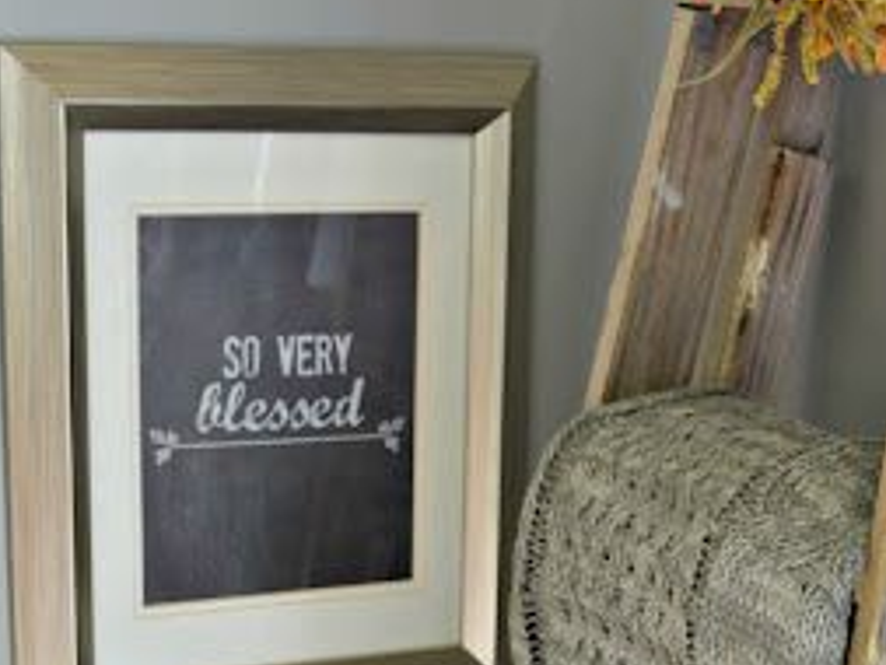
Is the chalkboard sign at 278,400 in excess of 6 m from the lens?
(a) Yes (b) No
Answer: b
